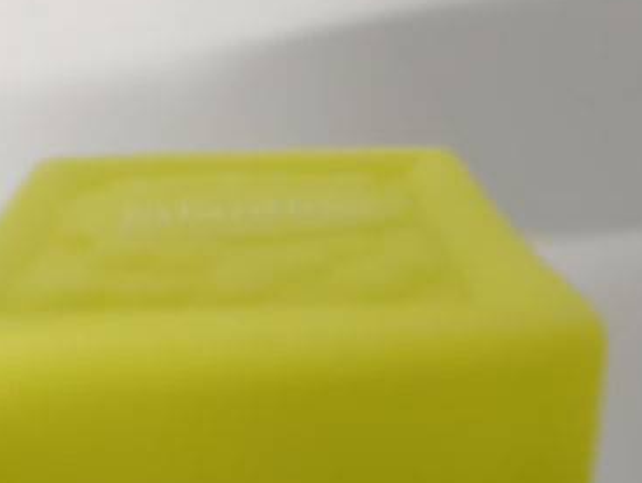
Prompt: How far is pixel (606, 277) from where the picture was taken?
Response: About 217 millimeters.

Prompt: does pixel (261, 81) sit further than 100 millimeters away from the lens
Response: Yes.

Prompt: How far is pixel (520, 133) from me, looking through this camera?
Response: About 204 millimeters.

